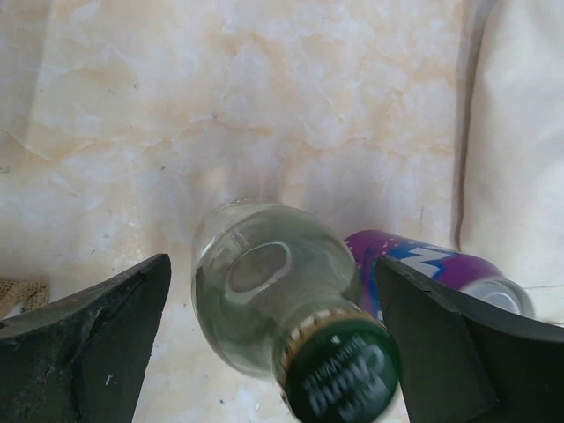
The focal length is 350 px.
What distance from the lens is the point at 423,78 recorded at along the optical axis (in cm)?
25.6

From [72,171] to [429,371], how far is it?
0.210m

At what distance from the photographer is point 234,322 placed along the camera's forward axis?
106 mm

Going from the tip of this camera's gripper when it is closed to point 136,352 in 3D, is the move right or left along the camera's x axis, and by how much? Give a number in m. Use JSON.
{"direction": "left", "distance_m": 0.045}

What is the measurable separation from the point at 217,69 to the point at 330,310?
19.1cm

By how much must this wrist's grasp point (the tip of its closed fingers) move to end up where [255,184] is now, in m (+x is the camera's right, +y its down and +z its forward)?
(-0.014, -0.040, 0.083)

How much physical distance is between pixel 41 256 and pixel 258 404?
17.4 cm

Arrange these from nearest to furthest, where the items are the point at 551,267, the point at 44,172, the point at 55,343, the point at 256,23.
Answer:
1. the point at 55,343
2. the point at 44,172
3. the point at 256,23
4. the point at 551,267

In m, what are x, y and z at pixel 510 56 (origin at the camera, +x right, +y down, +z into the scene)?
(0.158, -0.109, 0.236)

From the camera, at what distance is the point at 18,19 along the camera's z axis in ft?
0.625

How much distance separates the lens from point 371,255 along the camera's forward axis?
0.670 feet

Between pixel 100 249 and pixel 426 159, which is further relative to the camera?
pixel 426 159

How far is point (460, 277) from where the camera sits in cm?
14.9

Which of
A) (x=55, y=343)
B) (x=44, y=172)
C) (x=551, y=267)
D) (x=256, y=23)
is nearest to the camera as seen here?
(x=55, y=343)

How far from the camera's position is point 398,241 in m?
0.204

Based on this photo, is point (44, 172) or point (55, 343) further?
point (44, 172)

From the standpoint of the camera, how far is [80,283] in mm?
211

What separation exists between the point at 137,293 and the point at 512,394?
0.105 meters

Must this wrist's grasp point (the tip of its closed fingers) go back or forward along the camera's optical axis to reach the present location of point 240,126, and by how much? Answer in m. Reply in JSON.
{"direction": "forward", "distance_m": 0.077}

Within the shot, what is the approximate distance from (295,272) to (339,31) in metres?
0.198

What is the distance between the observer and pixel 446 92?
0.857 ft

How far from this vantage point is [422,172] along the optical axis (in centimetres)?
26.3

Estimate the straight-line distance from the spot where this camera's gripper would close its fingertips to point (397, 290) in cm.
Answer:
5.3

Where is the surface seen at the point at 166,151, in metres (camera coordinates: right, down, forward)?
(-0.073, -0.040, 0.216)

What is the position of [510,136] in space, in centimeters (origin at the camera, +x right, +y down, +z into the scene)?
(16.1, -5.5, 24.0)

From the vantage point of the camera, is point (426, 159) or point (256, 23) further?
point (426, 159)

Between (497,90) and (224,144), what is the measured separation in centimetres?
19.4
